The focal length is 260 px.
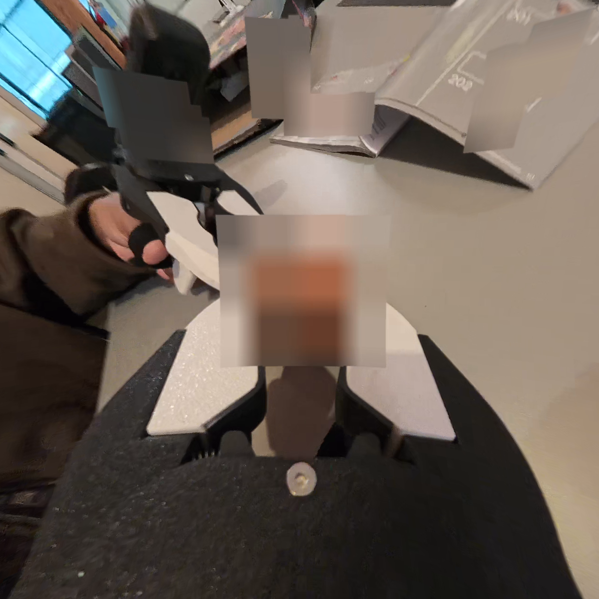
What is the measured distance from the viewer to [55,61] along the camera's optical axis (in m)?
4.48

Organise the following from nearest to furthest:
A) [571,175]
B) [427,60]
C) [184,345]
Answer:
[184,345] < [571,175] < [427,60]

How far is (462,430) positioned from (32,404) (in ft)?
1.19

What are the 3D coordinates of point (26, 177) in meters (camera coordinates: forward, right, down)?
(2.304, -2.427, -1.085)

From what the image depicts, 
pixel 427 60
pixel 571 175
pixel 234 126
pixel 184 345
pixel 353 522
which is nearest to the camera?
pixel 353 522

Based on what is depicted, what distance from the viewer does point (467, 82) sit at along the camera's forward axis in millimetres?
173

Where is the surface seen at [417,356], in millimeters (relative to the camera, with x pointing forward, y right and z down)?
(83, 38, 19)

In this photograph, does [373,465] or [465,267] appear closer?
[373,465]

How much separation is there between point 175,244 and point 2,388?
0.25 m

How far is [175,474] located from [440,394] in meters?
0.07

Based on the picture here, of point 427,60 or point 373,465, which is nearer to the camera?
point 373,465

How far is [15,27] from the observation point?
162.83 inches

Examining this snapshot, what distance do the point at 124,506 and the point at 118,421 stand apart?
2.2 centimetres

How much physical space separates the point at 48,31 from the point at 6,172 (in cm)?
427.8

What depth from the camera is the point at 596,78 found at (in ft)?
0.52

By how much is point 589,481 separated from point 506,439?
3.31 inches

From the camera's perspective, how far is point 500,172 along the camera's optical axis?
174mm

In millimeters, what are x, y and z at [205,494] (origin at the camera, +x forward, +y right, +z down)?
(47, -17, 36)

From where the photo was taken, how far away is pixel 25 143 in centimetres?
253.7

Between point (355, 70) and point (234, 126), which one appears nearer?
point (355, 70)

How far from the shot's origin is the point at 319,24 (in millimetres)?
485

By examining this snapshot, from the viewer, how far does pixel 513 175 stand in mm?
159

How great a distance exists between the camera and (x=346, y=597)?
3.7 centimetres
